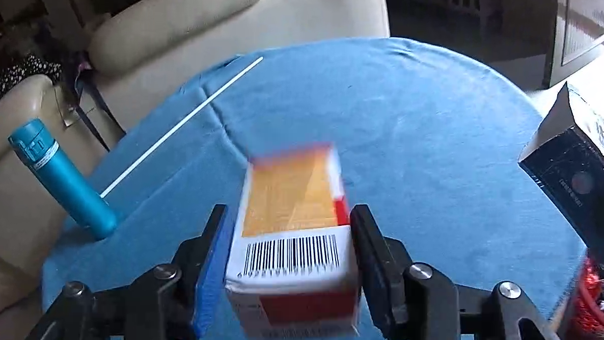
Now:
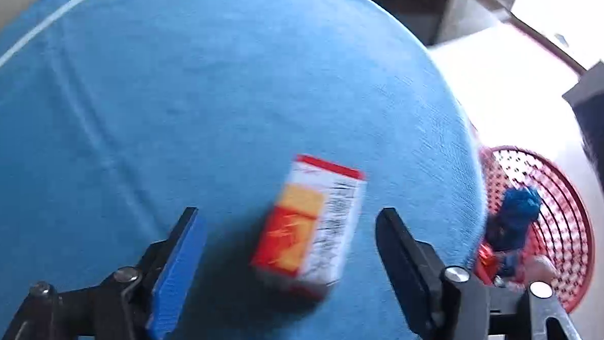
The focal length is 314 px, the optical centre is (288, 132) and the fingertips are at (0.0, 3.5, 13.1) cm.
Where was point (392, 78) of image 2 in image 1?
[517, 140]
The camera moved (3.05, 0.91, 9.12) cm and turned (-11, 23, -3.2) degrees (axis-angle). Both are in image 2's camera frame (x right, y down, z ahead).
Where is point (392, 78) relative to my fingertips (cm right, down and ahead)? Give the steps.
In image 1: (517, 140)
Lens distortion: too large to triangulate
Depth by eye: about 33.8 cm
Right of the camera: about 11.9 cm
Down from the camera: about -6.1 cm
Offset = (right, down, depth) - fingertips = (11.9, -6.1, 33.8) - (0.0, 3.5, 13.1) = (11.9, -9.6, 20.7) cm
Would closing now pinch that exact spot? no
